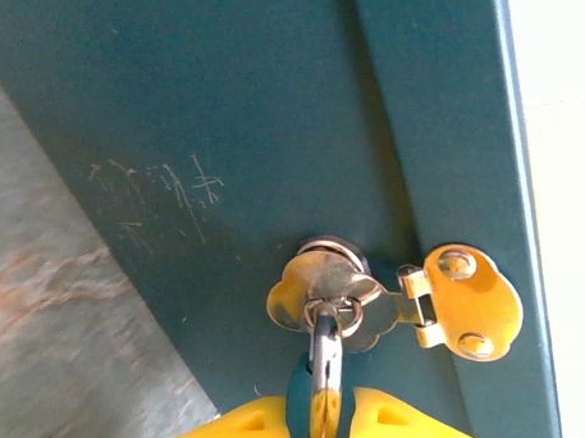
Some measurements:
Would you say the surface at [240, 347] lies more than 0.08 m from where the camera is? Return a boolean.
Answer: True
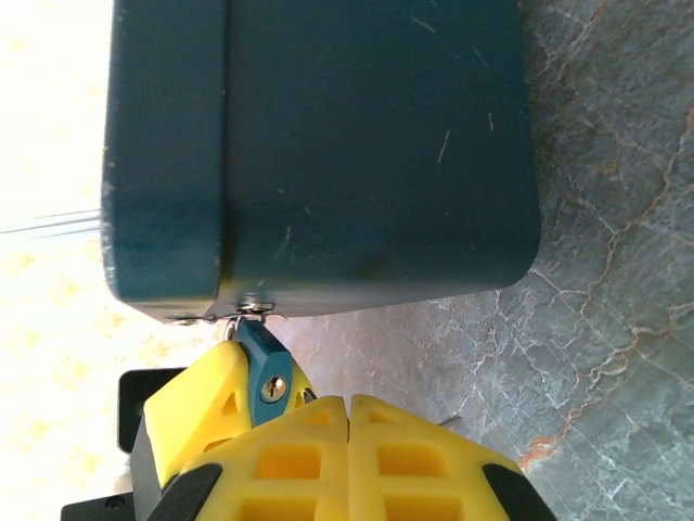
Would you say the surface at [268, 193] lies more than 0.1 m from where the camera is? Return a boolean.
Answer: False
